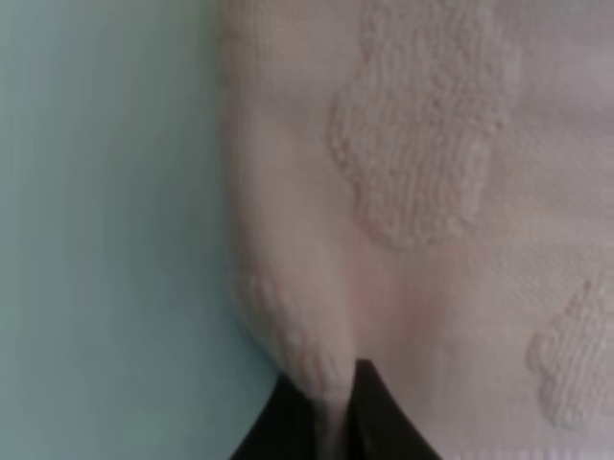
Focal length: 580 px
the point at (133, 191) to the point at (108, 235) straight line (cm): 1
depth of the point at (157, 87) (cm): 10
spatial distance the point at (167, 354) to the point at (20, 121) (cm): 5
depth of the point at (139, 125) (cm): 10
